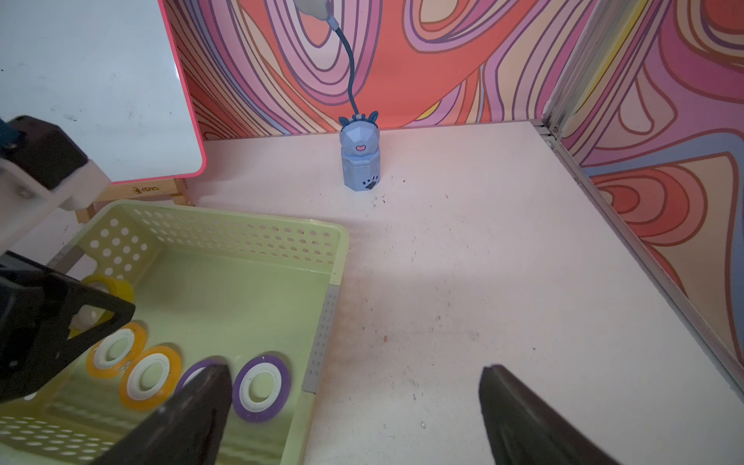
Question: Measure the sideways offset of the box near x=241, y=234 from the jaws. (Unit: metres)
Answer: left: 0.145

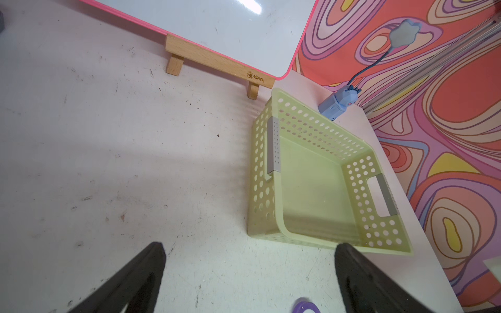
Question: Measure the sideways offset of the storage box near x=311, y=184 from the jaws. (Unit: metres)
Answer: right: 0.123

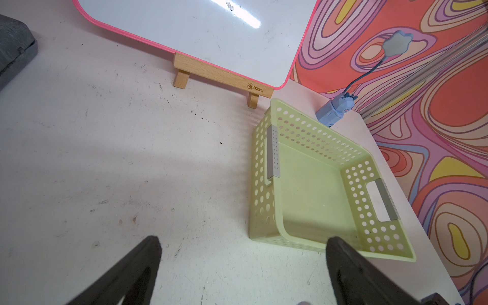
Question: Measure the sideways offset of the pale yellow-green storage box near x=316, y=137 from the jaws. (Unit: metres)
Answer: right: 0.150

